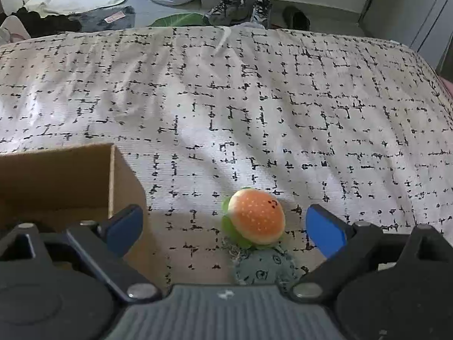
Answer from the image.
Q: Quick check: width of the burger-shaped toy at pixel (253, 220)?
A: 0.056 metres
Q: What's nearer the camera in this picture, the cardboard box at pixel (52, 187) or the patterned bedspread at pixel (350, 125)?
A: The cardboard box
